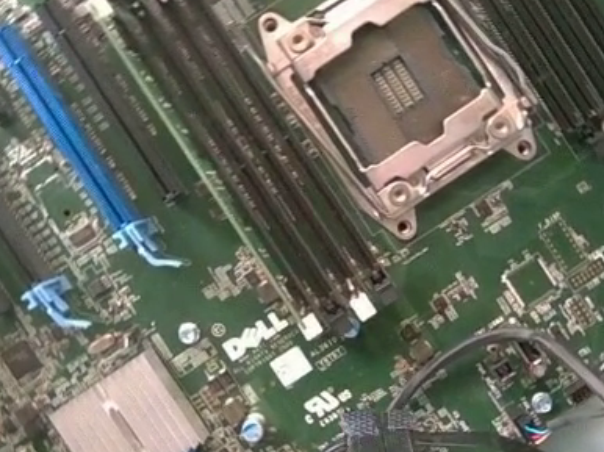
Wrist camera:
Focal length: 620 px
**If I'm looking through this camera, how far away is the open processor socket near (402, 88) in centimeters?**
The camera is 23.5 cm from the open processor socket near (402, 88).

**Range to the surface at (575, 247) in centimeters?**
The surface at (575, 247) sits about 23.5 cm away.

**Looking at this photo, what's the depth of the surface at (427, 150) in centimeters?**
Approximately 23.1 cm.

**is the surface at (3, 236) further away than 38 cm from cam
(yes/no)**
no

**From the camera's point of view, is the surface at (111, 219) more than 10 cm away? (yes/no)**
yes

